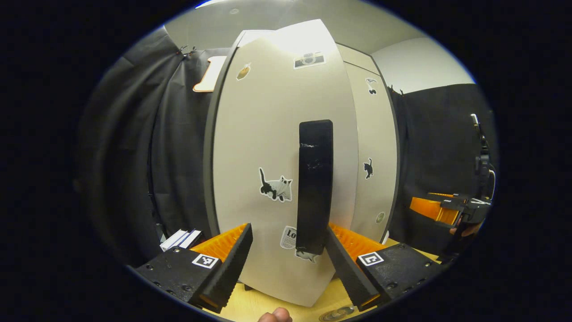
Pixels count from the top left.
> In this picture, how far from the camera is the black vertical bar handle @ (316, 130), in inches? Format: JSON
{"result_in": 4.7}
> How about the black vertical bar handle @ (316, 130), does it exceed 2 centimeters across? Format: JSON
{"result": true}
